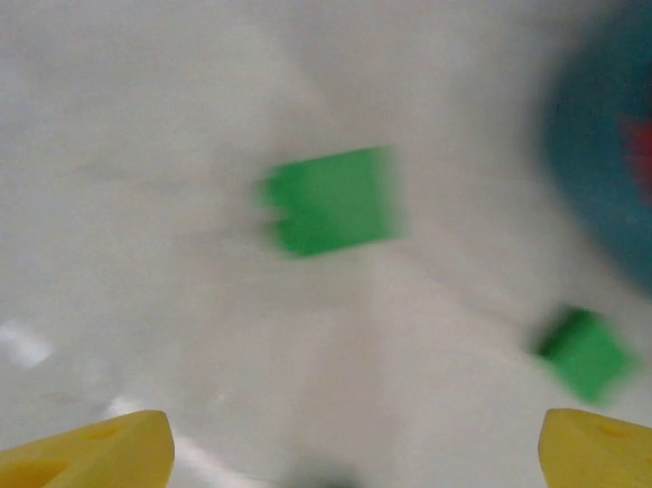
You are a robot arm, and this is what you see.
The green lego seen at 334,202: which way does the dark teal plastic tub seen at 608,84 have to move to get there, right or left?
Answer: left
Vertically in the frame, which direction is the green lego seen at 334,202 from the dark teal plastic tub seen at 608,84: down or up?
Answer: down
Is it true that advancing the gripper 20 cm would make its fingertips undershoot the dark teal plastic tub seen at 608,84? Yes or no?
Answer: No.
